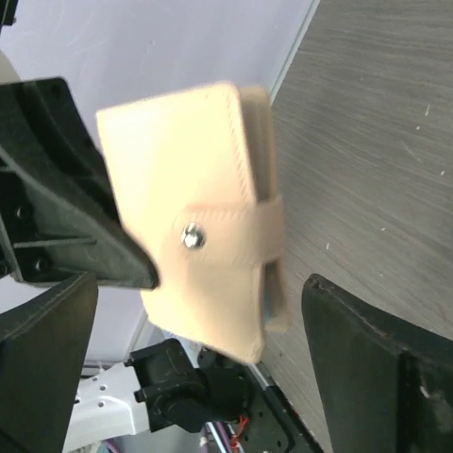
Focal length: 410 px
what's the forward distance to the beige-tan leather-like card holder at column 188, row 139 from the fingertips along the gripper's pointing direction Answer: 3.4 centimetres
